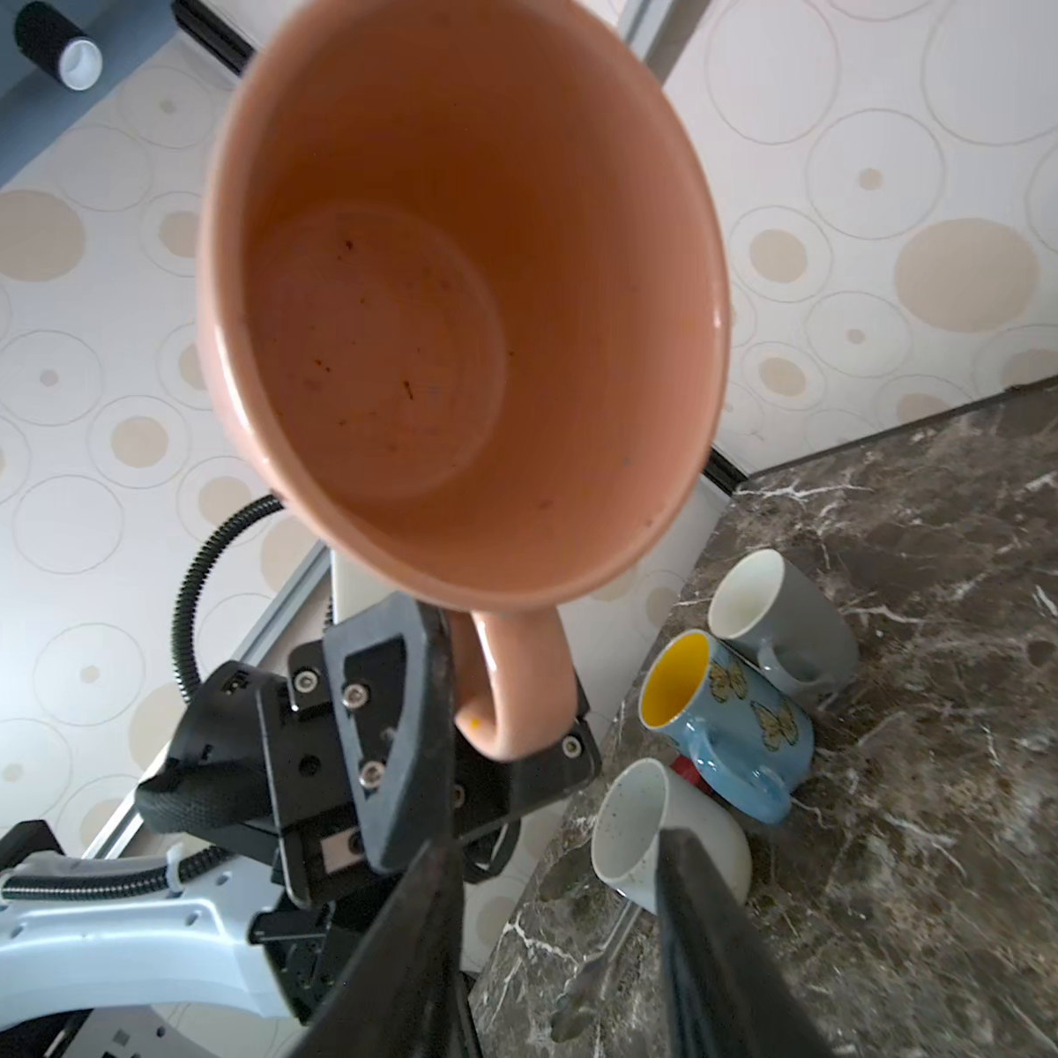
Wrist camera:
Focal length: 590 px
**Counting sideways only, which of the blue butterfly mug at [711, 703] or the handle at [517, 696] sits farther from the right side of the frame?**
The handle.

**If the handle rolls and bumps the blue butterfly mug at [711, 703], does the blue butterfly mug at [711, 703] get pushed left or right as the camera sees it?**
Right.

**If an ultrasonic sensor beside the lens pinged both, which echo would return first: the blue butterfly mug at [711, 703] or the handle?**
The handle.

